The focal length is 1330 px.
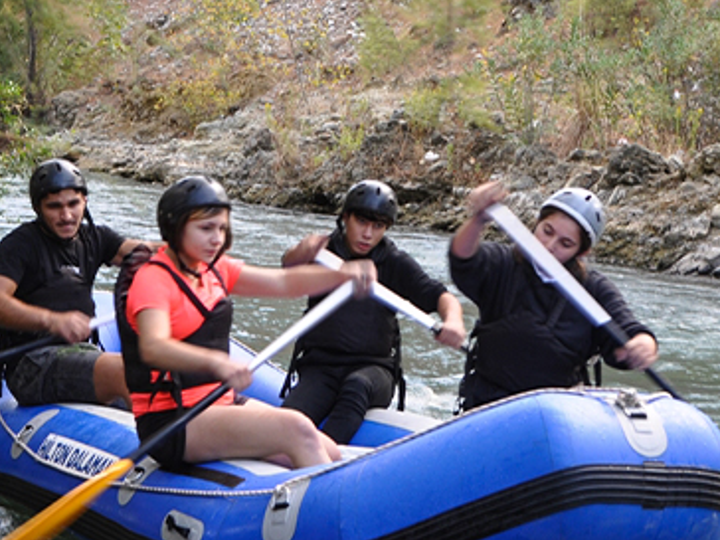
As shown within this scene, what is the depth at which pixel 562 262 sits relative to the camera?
459 cm

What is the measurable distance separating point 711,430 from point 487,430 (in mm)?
634

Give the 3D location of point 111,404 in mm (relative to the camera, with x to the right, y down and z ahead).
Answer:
(-1003, 544, 5341)

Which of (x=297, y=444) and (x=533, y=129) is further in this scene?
(x=533, y=129)

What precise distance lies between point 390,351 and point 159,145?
1610cm

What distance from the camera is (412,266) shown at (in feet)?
17.4

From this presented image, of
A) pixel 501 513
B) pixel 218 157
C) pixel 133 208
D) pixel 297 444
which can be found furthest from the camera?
pixel 218 157

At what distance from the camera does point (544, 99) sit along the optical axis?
1467 centimetres

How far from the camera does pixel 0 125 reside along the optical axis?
668 cm

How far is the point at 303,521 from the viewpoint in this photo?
3.86 metres

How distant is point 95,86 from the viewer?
2447 centimetres

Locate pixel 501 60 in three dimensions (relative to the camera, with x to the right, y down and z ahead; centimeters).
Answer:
(147, -218, 1402)

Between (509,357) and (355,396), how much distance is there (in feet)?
2.38

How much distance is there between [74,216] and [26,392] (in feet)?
2.47

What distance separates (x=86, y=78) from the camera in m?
3.83

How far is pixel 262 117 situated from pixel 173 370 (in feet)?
50.3

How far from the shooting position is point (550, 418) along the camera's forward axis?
11.7ft

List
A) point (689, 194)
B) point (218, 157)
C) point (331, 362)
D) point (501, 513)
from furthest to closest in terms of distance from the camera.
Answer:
1. point (218, 157)
2. point (689, 194)
3. point (331, 362)
4. point (501, 513)

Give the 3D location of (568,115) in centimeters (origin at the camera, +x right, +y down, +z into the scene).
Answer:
(227, -167, 1465)

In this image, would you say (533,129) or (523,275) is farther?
(533,129)

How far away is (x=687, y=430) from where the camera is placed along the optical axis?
365 centimetres

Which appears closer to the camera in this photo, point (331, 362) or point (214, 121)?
point (331, 362)

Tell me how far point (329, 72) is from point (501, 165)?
431 centimetres
